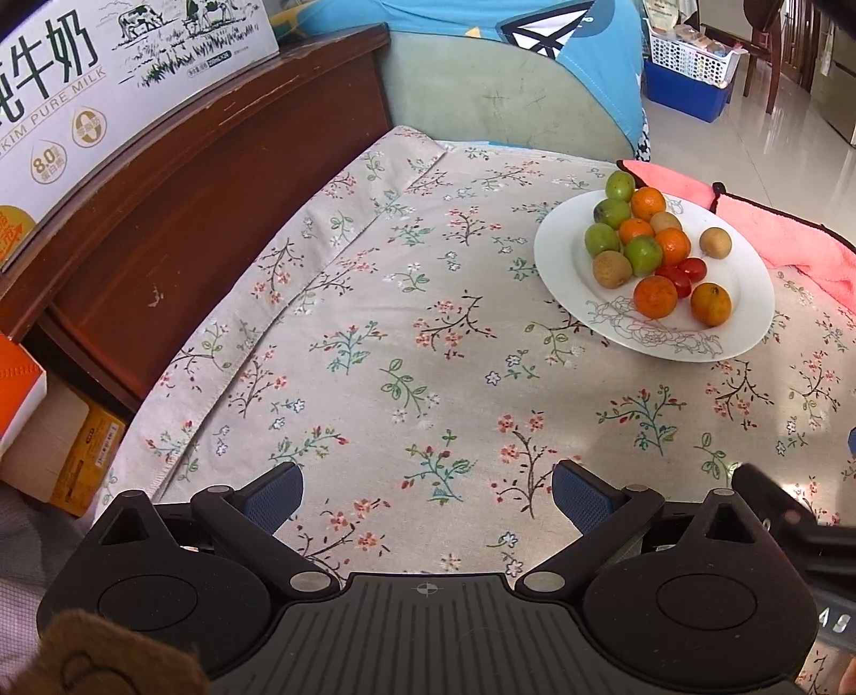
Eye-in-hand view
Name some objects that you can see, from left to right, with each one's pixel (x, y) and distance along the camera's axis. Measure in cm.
- white plate: [563, 263]; 28.2 cm
- green fruit: [600, 238]; 26.8 cm
- green fruit: [611, 212]; 28.8 cm
- green fruit: [620, 185]; 29.5 cm
- orange tangerine: [632, 228]; 27.0 cm
- green fruit: [644, 255]; 24.9 cm
- orange tangerine: [647, 201]; 28.2 cm
- orange tangerine: [655, 296]; 22.7 cm
- blue plastic bin: [666, 86]; 114.9 cm
- orange tangerine: [676, 246]; 24.9 cm
- red cherry tomato: [680, 279]; 23.9 cm
- red cherry tomato: [695, 268]; 24.5 cm
- orange tangerine: [711, 304]; 21.5 cm

